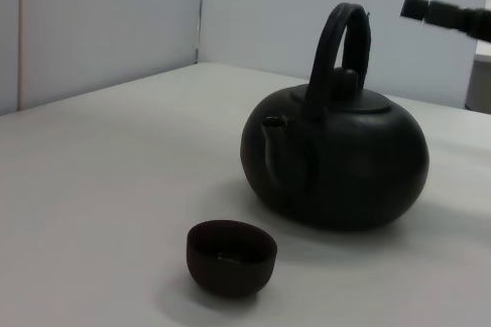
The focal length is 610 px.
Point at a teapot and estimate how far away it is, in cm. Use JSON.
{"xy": [336, 156], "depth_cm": 40.6}
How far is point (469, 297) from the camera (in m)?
0.367
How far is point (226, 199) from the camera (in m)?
0.479
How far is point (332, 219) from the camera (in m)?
0.421
